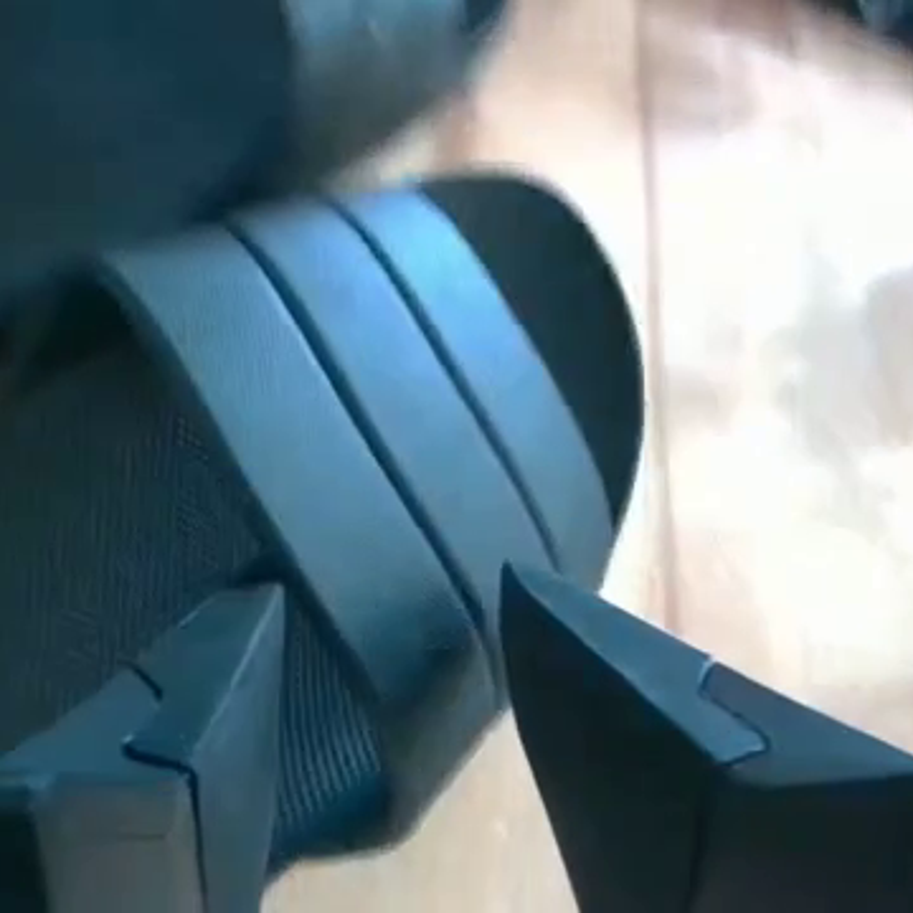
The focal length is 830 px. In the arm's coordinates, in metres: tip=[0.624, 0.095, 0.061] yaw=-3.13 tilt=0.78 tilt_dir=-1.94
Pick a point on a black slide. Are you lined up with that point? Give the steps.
Black slide: at (366, 508)
Where the gripper would land if it went straight down: (418, 600)
Offset right in the picture ≈ -0.008 m
Offset up in the picture ≈ 0.011 m
Picture right, in the arm's axes = (cos(yaw), sin(yaw)) = (cos(-3.13), sin(-3.13)) = (-1.000, -0.012)
Picture up, in the arm's axes = (-sin(yaw), cos(yaw)) = (0.012, -1.000)
Move = offset right × picture right + offset up × picture up = -0.008 × (-1.000, -0.012) + 0.011 × (0.012, -1.000) = (0.008, -0.011) m
New position = tip + move = (0.624, 0.095) + (0.008, -0.011) = (0.632, 0.084) m
Length of the move = √(0.008² + (-0.011)²) = 0.014 m
Lined up (within 0.02 m)? 0.014 < 0.02, so yes
